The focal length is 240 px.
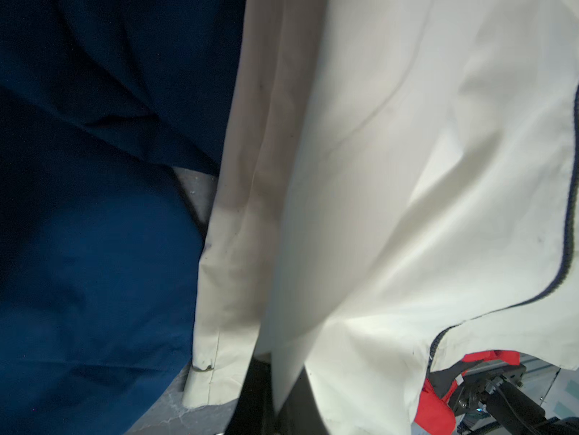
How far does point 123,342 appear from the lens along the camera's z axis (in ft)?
0.444

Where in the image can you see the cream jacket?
(412, 188)

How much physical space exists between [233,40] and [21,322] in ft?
0.482

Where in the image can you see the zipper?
(576, 169)

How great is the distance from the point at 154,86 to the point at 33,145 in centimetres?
5.1

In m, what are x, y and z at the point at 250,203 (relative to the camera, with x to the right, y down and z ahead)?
(-0.022, -0.008, 0.137)

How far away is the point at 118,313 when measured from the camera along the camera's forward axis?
5.10 inches

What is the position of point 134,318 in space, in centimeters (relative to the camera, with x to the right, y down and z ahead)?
(-9.1, 5.5, 13.7)

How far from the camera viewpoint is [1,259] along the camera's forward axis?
88mm

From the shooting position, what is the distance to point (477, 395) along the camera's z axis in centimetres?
45.1

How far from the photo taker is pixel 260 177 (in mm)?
131

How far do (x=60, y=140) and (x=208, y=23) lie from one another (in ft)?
0.253

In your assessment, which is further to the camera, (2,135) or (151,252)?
(151,252)

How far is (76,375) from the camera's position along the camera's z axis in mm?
118

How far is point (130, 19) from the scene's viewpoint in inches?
3.40

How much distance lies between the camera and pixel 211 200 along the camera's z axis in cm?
15.5

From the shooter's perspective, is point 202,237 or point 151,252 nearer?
point 151,252

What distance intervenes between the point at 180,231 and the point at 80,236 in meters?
0.048

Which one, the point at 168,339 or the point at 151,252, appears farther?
the point at 168,339
